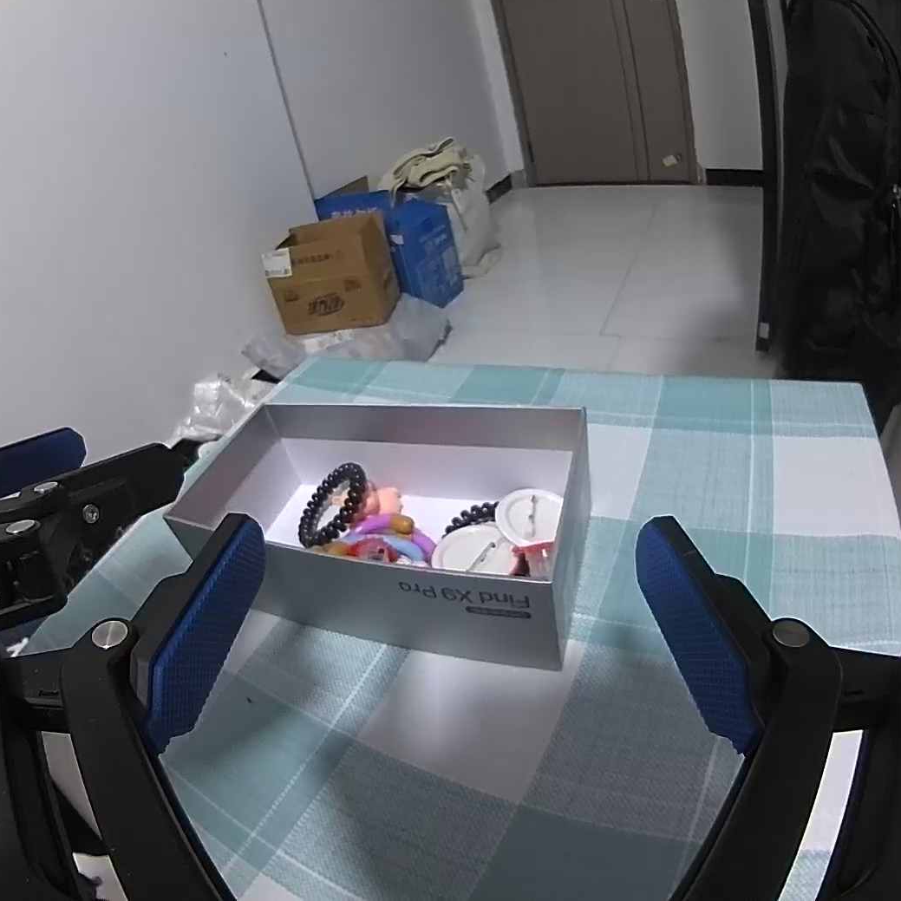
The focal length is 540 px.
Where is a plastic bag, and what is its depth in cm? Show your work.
Location: (417, 323)
Edges: (246, 348), (447, 323)
Size in pixels = sqrt((447 - 246)^2 + (348 - 323)^2) = 203 px
True size: about 49.1 cm
Depth = focal length * true size / size in pixels = 540 * 49.1 / 203 = 130.6 cm
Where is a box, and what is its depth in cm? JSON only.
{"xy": [450, 460], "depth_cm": 27.0}
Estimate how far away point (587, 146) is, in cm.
228.3
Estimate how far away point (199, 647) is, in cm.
6.8
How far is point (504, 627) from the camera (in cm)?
17.6
